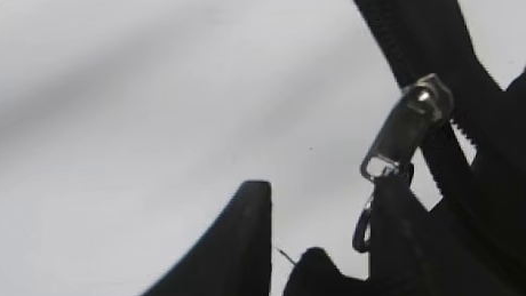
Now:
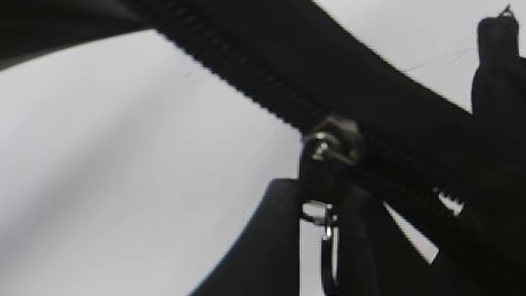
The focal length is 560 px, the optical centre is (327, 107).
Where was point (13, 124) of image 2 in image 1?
[18, 17]
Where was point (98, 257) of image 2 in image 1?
[81, 166]
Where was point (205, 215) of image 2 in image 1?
[194, 151]
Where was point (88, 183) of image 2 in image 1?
[85, 93]
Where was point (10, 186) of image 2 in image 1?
[4, 77]
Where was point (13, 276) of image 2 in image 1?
out of view
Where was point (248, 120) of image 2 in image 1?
[255, 73]
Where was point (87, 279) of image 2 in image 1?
[66, 183]
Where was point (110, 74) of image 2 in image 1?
out of view
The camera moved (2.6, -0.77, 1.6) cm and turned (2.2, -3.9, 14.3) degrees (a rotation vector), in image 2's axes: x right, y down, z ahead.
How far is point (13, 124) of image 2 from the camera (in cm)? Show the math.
In image 1: (18, 17)
Lens distortion: small
Corrected for the turn = (18, 17) rotated by (-2.2, 3.9, -14.3) degrees = (57, 113)
Disparity in x = 57 - 13 = 44 px
Pixels from centre = 57 - 327 = -270 px
Depth = (focal length * move right - pixels from centre * move ahead) / disparity = (560 * 2.6 - (-270) * 1.6) / 44 = (1456 - (-432)) / 44 = 1888 / 44 = 42.9 cm
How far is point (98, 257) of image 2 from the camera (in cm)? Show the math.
In image 1: (81, 166)
Lens distortion: small
Corrected for the turn = (81, 166) rotated by (-2.2, 3.9, -14.3) degrees = (148, 239)
Disparity in x = 148 - 98 = 50 px
Pixels from centre = 148 - 327 = -179 px
Depth = (focal length * move right - pixels from centre * move ahead) / disparity = (560 * 2.6 - (-179) * 1.6) / 50 = (1456 - (-286.4)) / 50 = 1742.4 / 50 = 34.8 cm
